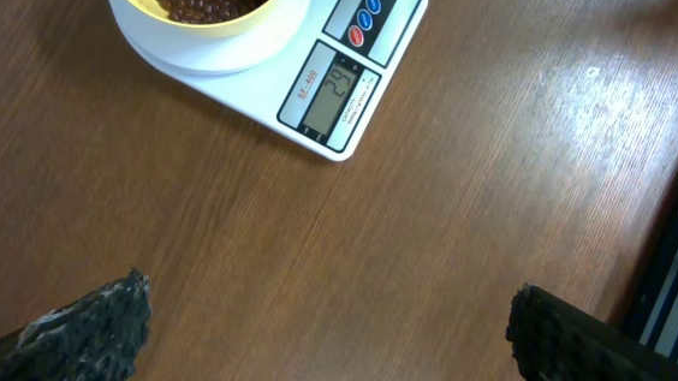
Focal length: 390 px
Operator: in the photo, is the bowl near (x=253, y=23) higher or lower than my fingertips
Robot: Higher.
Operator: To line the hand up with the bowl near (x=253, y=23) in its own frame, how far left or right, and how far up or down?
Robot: Left: 2.0 inches, up: 1.8 inches.
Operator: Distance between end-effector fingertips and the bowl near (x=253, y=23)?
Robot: Around 7.7 inches.
